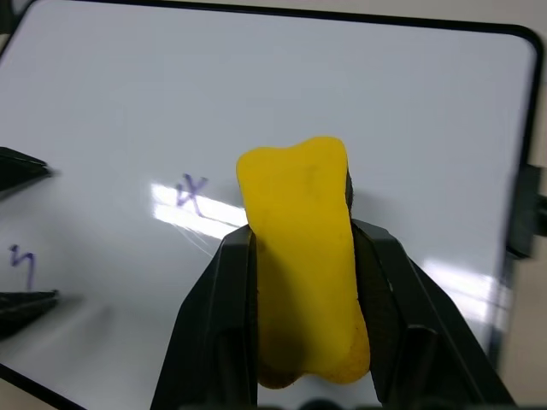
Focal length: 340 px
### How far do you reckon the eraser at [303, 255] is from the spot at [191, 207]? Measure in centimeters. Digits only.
7.3

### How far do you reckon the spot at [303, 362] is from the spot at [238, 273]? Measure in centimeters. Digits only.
3.1

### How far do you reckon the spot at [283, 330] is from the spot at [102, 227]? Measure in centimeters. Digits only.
10.5

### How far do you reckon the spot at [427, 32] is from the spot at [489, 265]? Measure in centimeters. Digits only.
10.2

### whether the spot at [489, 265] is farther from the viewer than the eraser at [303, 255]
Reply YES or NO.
YES

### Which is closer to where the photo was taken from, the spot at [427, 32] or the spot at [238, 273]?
spot at [238, 273]

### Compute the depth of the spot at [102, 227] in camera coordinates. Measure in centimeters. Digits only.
15.2

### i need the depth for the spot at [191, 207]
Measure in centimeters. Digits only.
14.6

